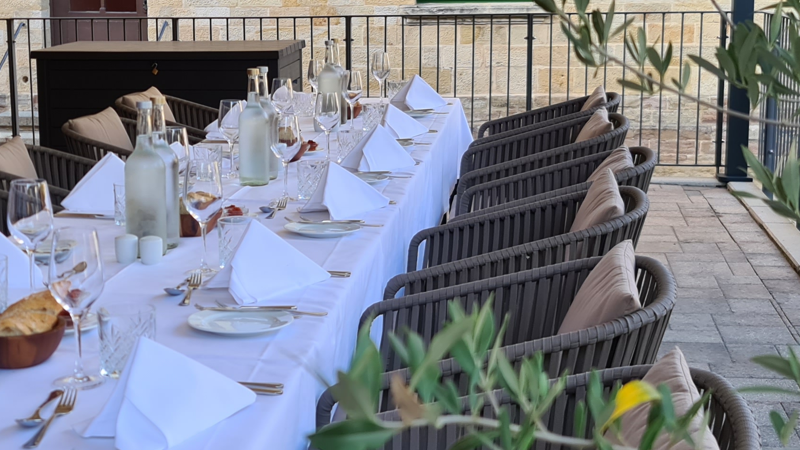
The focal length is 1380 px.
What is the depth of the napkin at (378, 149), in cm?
397.0
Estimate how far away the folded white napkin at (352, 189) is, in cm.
330.2
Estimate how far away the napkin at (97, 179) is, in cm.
324.8
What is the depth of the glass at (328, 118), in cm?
394.9
